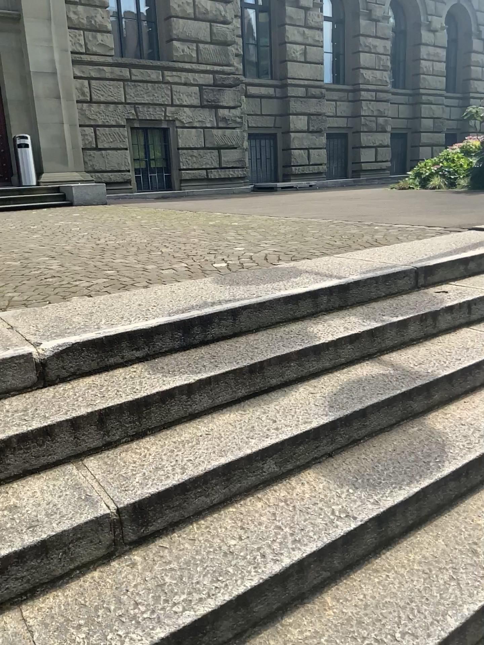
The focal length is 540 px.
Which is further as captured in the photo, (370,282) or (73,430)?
(370,282)

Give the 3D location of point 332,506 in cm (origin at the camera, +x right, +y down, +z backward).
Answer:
(29, 61, -171)

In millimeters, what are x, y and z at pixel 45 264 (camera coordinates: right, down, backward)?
(-1311, -341, -3596)

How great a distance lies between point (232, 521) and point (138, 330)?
86cm

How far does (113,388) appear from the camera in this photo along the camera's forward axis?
1.94 m

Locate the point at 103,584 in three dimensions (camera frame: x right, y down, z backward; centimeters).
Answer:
(-36, 71, -142)

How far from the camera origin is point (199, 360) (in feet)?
7.10

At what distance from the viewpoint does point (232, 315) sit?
241 cm

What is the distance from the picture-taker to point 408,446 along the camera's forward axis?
2.02 meters

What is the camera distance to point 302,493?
1.77 meters

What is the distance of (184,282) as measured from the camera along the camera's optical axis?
9.77 ft

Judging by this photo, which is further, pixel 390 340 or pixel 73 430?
pixel 390 340

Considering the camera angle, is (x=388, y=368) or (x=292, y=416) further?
(x=388, y=368)

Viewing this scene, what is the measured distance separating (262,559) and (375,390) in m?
0.94

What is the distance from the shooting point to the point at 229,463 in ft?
5.58

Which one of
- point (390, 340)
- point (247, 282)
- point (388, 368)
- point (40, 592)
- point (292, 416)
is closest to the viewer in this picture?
point (40, 592)

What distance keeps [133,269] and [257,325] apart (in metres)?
1.28

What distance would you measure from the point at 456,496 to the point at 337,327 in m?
0.93

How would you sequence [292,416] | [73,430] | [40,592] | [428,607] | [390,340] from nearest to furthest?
[40,592]
[428,607]
[73,430]
[292,416]
[390,340]

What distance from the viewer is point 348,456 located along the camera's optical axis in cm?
196

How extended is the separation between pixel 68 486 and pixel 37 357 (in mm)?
534

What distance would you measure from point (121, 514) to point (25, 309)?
1394mm

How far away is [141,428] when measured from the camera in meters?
1.84
